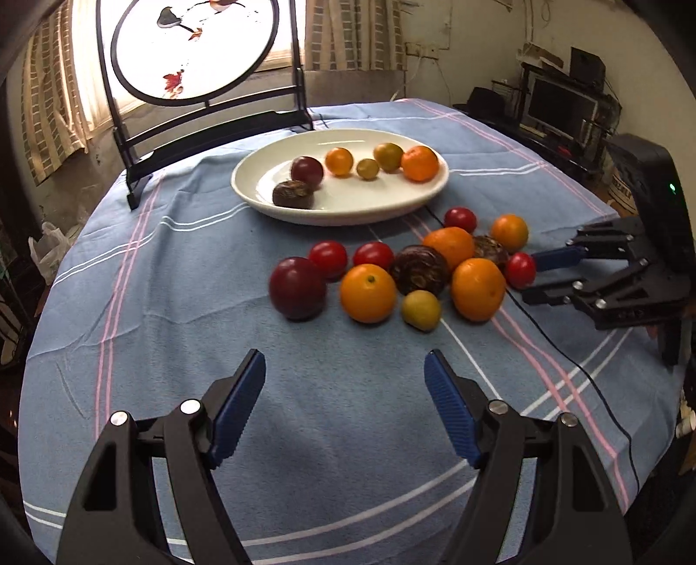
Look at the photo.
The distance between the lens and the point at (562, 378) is 0.131m.
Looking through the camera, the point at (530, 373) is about 0.140m away.
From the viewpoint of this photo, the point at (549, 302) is 0.155m away.
